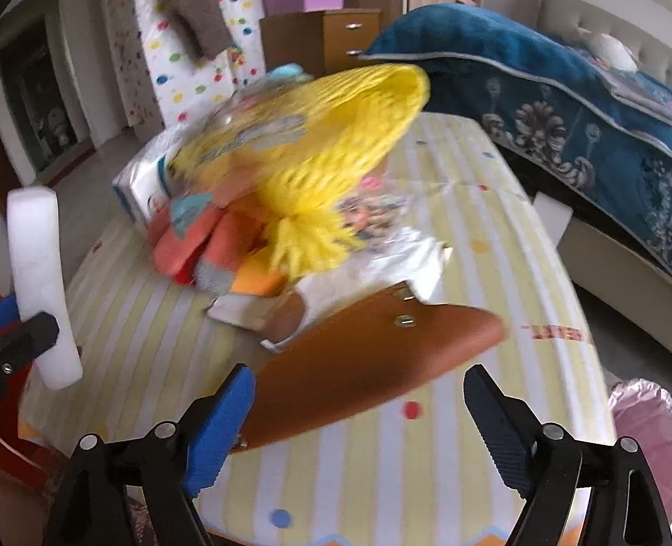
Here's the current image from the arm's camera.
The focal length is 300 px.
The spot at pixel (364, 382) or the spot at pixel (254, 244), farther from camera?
the spot at pixel (254, 244)
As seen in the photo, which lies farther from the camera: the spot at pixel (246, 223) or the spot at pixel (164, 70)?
The spot at pixel (164, 70), by depth.
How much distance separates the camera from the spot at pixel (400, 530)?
91mm from the camera.
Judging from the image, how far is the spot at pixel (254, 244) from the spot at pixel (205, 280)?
Just about 40mm.
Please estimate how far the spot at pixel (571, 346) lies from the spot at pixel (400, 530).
Roughly 144mm.
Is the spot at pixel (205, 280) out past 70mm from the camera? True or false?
True.
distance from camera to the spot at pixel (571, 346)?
Roughly 139mm from the viewpoint.
